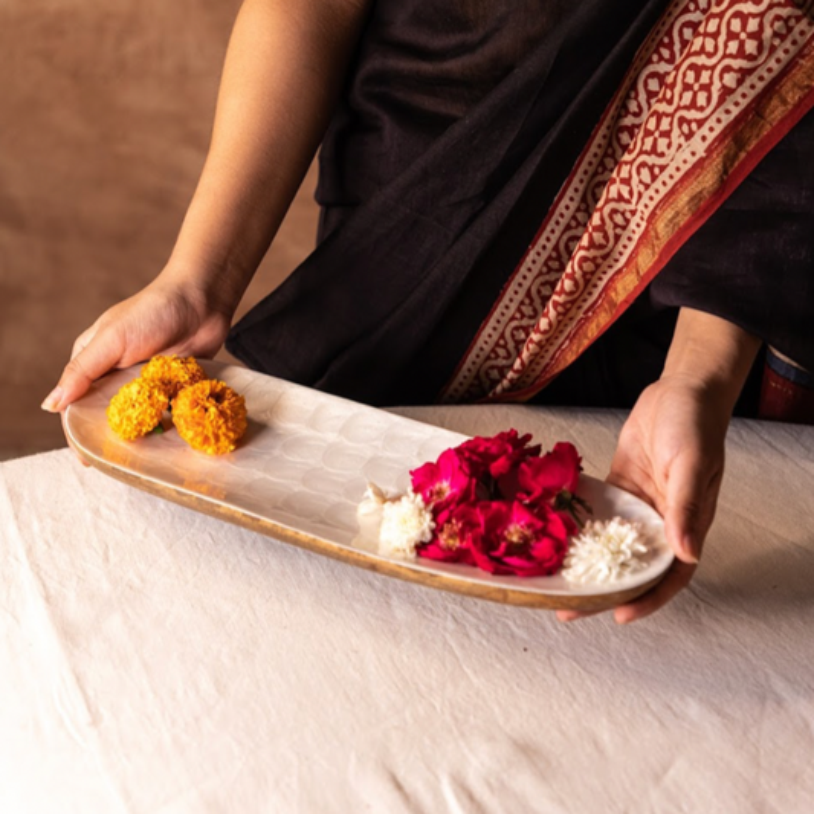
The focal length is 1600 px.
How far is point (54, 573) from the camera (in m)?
1.063
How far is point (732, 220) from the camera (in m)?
1.215
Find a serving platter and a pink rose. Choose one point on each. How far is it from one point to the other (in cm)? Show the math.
Serving platter: pixel (330, 481), depth ≈ 114.0 cm
Pink rose: pixel (520, 539), depth ≈ 101.2 cm
Difference across the image ≈ 13.0 cm
Depth difference = 114.0 - 101.2 = 12.8 cm
Distance = √(difference across the image² + depth difference²) = √(13.0² + 12.8²) = 18.2 cm
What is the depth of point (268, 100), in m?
1.353
